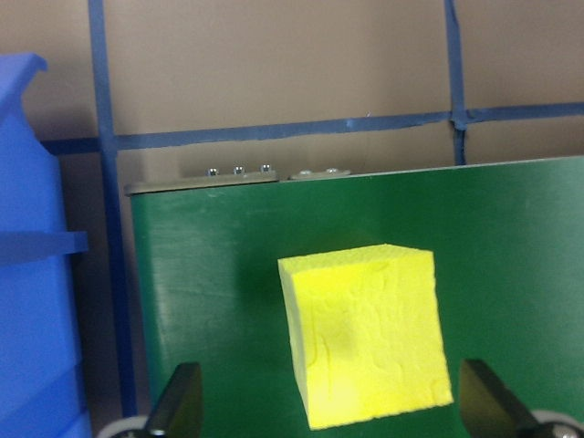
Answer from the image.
<question>What is the depth value of the spot at (x=147, y=328)? Answer in cm.</question>
<answer>21.9 centimetres</answer>
<question>Looking at this photo, is the spot at (x=106, y=256) or the spot at (x=483, y=345) farther from where the picture was taken?</question>
<answer>The spot at (x=106, y=256)</answer>
<question>How much is the distance from the spot at (x=122, y=192) to the spot at (x=163, y=15)? Answer in cm.</question>
<answer>12.2 centimetres</answer>
<question>what depth is the spot at (x=163, y=15) at
Answer in cm.</question>
<answer>28.3 centimetres</answer>
<question>What's the camera's distance to the spot at (x=206, y=35)? Answer in cm.</question>
<answer>28.5 centimetres</answer>
<question>How far away does the spot at (x=91, y=290) sit from the point where this was shot? Answer in cm.</question>
<answer>28.2 centimetres</answer>
